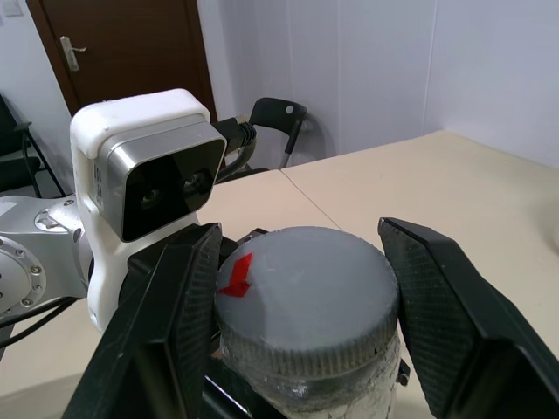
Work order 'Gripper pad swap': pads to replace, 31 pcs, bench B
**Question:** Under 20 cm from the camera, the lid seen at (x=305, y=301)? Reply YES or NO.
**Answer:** YES

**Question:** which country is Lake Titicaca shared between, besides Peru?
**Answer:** Bolivia

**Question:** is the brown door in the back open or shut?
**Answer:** The brown door looks shut.

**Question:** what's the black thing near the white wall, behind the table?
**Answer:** It's a black chair.

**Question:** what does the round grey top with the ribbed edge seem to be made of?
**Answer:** Grey plastic

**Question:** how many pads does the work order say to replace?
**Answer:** The work order says to replace 31 pcs.

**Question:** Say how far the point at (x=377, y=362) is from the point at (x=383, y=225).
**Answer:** 3.9 cm

